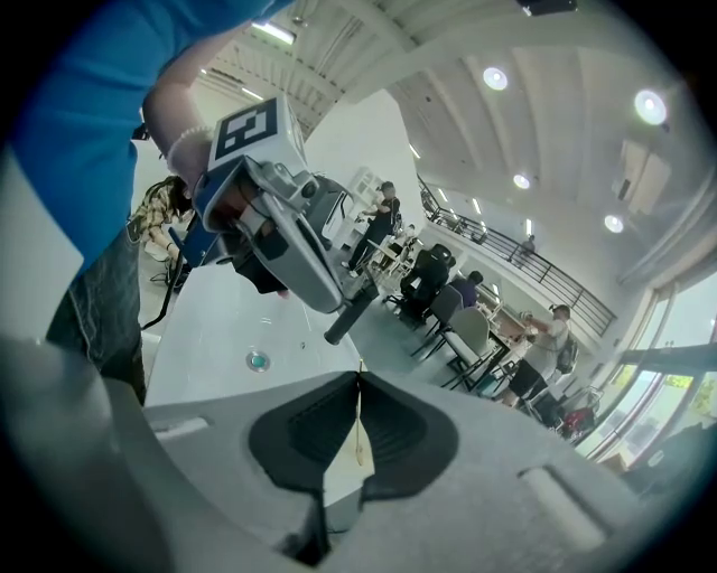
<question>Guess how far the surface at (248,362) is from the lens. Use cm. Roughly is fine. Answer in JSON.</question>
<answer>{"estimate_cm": 32}</answer>
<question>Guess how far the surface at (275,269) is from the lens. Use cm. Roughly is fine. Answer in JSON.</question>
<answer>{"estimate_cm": 11}</answer>
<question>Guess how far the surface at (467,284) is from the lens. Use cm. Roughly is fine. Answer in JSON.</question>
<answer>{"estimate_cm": 198}</answer>
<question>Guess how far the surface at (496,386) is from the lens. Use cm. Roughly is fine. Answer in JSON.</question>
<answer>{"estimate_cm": 225}</answer>
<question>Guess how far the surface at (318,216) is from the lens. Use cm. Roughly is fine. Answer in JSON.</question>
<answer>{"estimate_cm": 234}</answer>
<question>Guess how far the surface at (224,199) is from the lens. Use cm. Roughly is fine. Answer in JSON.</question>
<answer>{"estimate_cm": 9}</answer>
